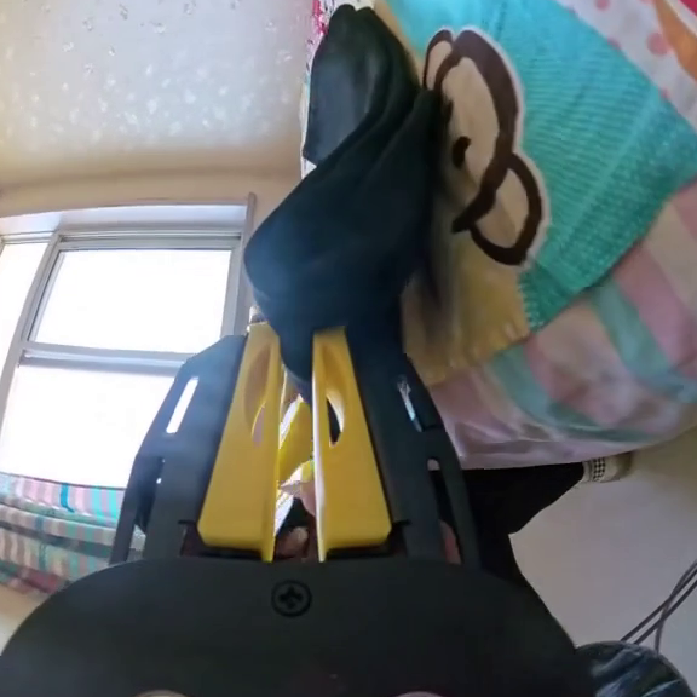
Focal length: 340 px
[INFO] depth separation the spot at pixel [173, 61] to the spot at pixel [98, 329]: 0.42 m.
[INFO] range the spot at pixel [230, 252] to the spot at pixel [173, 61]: 1.20 m.
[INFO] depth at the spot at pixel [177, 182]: 1.83 m.
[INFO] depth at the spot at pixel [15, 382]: 1.34 m.
